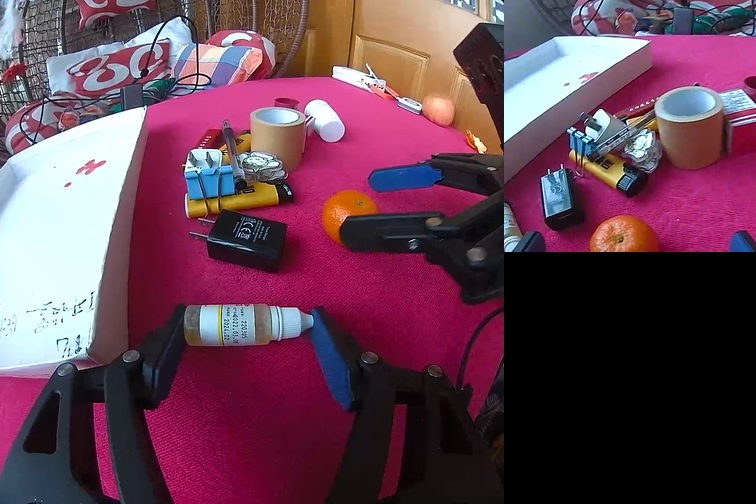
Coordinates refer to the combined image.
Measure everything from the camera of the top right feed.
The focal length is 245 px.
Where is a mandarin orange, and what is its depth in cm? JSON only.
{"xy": [624, 248], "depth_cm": 12.5}
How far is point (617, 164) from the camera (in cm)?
19.3
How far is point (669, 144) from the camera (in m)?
0.181
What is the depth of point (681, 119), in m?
0.163
